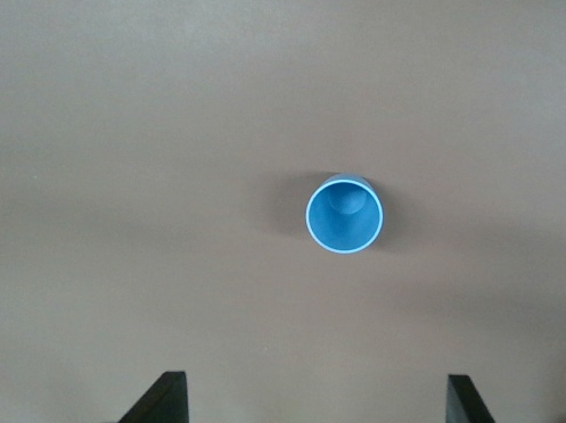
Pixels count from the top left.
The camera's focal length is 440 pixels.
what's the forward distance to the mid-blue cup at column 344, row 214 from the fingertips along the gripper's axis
0.395 m.
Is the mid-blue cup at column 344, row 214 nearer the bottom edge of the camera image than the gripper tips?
No.
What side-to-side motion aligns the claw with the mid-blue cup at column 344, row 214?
Right by 0.007 m.
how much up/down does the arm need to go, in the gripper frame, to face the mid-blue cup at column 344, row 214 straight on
Up by 0.027 m.
